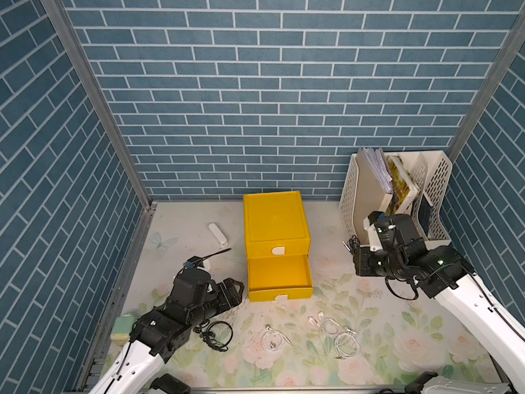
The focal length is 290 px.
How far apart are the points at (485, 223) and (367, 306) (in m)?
0.46
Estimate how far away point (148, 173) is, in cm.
116.2
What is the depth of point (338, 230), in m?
1.16
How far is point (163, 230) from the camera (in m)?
1.14
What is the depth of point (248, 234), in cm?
84.2
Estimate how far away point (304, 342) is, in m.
0.87
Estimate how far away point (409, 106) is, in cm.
95.8
